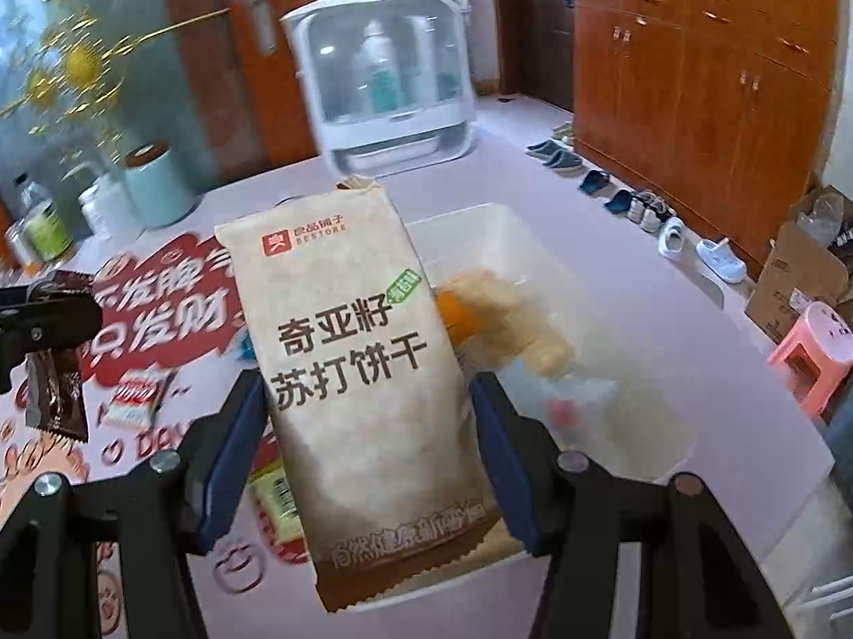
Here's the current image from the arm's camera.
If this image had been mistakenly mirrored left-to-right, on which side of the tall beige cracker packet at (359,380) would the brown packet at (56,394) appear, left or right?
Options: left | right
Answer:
right
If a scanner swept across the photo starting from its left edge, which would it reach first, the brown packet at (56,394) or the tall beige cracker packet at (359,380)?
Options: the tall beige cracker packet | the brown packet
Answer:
the brown packet
